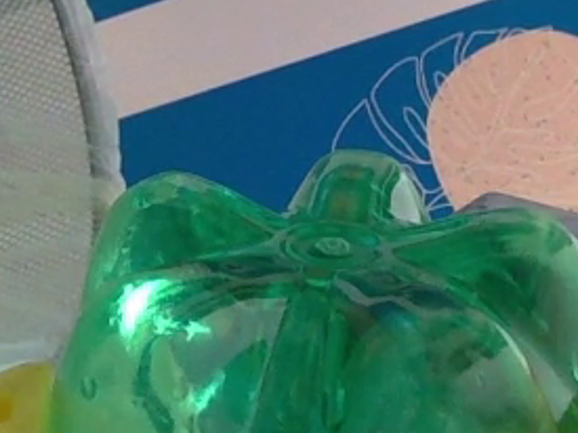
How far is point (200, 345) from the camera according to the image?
80 millimetres

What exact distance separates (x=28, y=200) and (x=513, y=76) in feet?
1.923

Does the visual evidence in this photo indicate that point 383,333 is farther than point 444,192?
No

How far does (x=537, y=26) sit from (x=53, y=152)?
59.6 centimetres

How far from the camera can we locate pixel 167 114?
0.861m

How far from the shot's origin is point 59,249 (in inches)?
13.21

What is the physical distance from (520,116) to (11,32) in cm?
56.8

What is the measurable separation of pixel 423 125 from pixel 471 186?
77mm

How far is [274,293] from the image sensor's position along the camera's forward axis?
0.266ft

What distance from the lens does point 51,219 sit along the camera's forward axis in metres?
0.344

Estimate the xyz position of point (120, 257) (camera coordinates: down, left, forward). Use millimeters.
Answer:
(4, 17, 87)

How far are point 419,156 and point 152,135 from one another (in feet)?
0.904

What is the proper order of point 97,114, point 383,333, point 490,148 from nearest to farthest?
point 383,333
point 97,114
point 490,148

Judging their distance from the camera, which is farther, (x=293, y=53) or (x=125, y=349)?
(x=293, y=53)

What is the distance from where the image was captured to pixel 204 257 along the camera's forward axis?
8.5cm

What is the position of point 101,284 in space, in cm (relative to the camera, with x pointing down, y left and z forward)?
(0.7, 1.9, 8.5)

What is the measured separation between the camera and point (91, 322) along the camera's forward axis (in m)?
0.082

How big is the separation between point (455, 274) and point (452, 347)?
11 mm

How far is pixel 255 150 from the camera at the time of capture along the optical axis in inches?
33.29

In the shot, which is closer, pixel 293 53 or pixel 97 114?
pixel 97 114

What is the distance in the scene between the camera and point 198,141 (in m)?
0.854

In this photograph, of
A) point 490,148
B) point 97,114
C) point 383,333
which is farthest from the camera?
point 490,148

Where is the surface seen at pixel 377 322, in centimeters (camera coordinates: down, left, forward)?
(1.0, -0.8, 8.0)
